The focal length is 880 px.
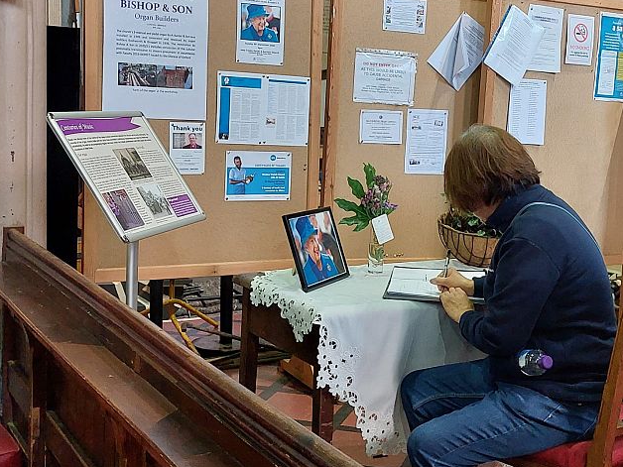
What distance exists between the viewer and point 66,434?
2464 mm

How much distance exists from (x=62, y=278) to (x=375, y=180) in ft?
3.48

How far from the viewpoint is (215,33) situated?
9.95 ft

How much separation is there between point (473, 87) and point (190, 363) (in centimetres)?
219

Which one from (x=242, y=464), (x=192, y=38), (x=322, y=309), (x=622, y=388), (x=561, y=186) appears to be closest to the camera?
(x=242, y=464)

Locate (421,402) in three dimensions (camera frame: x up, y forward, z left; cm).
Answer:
(-48, 254, -31)

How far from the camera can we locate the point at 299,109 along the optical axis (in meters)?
3.21

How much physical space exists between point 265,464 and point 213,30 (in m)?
1.96

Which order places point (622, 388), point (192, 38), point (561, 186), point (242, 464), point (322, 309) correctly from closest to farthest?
point (242, 464), point (622, 388), point (322, 309), point (192, 38), point (561, 186)

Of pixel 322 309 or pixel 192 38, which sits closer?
pixel 322 309

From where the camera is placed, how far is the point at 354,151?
3.32 meters

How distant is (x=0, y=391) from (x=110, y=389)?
1.42 m

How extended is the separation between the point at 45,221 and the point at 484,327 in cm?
160

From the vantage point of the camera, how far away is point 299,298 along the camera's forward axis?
260 cm

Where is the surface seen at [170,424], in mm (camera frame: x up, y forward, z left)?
(-355, 1671, 261)

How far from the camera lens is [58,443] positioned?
2526 mm

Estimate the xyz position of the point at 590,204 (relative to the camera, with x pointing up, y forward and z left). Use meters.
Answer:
(0.12, 3.79, -1.22)

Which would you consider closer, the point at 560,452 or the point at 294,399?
the point at 560,452

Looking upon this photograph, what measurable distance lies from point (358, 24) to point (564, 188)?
1.18 meters

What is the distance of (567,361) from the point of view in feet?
7.26

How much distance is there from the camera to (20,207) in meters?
3.01

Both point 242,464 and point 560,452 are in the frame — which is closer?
point 242,464

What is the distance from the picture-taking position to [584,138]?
12.1ft
